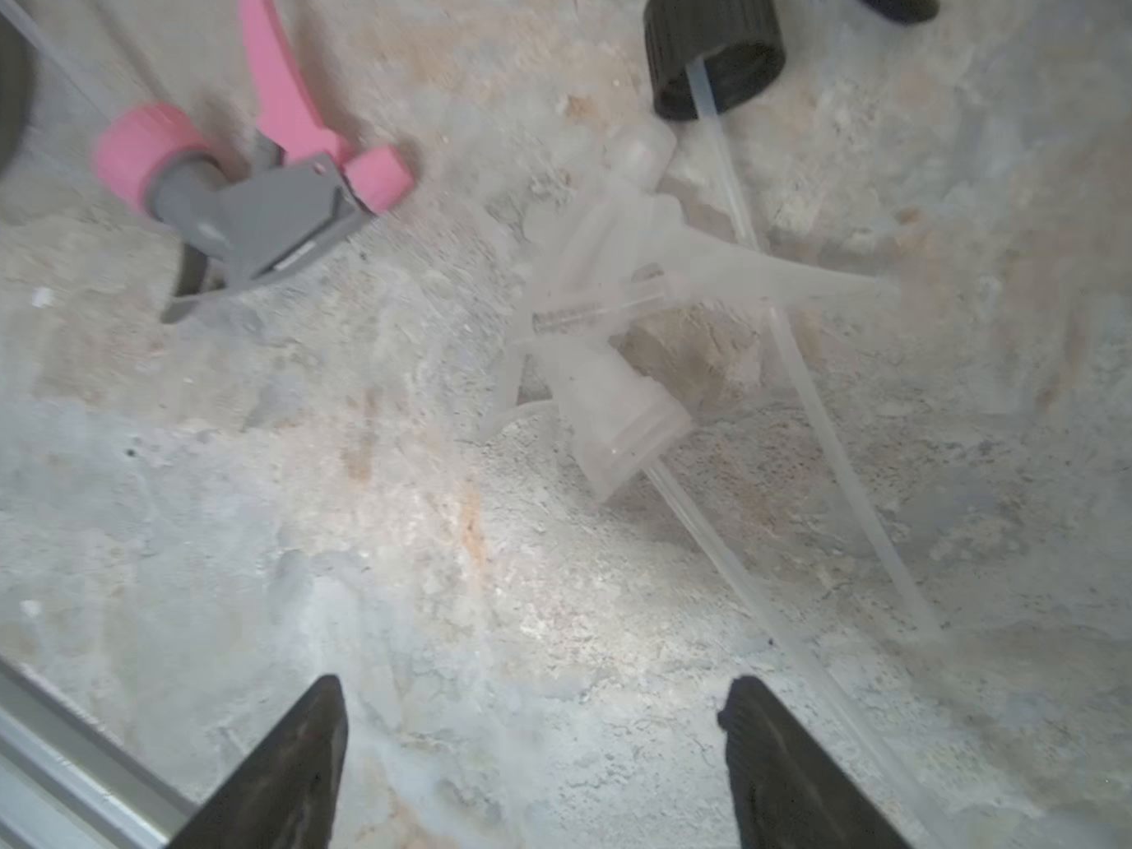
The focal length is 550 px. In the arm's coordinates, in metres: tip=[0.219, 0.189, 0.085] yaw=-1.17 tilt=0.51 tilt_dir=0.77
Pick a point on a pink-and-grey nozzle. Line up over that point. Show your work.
Pink-and-grey nozzle: at (264, 194)
Going straight down, the gripper lands at: (587, 566)
Gap right in the picture: about -0.095 m
Gap up in the picture: about 0.104 m
Picture right, in the arm's axes = (cos(yaw), sin(yaw)) = (cos(-1.17), sin(-1.17)) = (0.390, -0.921)
Picture up, in the arm's axes = (-sin(yaw), cos(yaw)) = (0.921, 0.390)
Move = gap right * picture right + gap up * picture up = -0.095 * (0.390, -0.921) + 0.104 * (0.921, 0.390) = (0.059, 0.128) m
Target = tip + move = (0.219, 0.189) + (0.059, 0.128) = (0.278, 0.317) m
Distance to move = sqrt(0.059^2 + 0.128^2) = 0.141 m
Lined up already (within 0.02 m)? 0.141 >= 0.02, so no
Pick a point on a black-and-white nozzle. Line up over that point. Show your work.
Black-and-white nozzle: at (717, 34)
Going straight down, the gripper lands at: (587, 566)
Gap right in the picture: about 0.034 m
Gap up in the picture: about 0.126 m
Picture right, in the arm's axes = (cos(yaw), sin(yaw)) = (cos(-1.17), sin(-1.17)) = (0.390, -0.921)
Picture up, in the arm's axes = (-sin(yaw), cos(yaw)) = (0.921, 0.390)
Move = gap right * picture right + gap up * picture up = 0.034 * (0.390, -0.921) + 0.126 * (0.921, 0.390) = (0.129, 0.018) m
Target = tip + move = (0.219, 0.189) + (0.129, 0.018) = (0.348, 0.207) m
Distance to move = sqrt(0.129^2 + 0.018^2) = 0.130 m
Lined up already (within 0.02 m)? 0.130 >= 0.02, so no
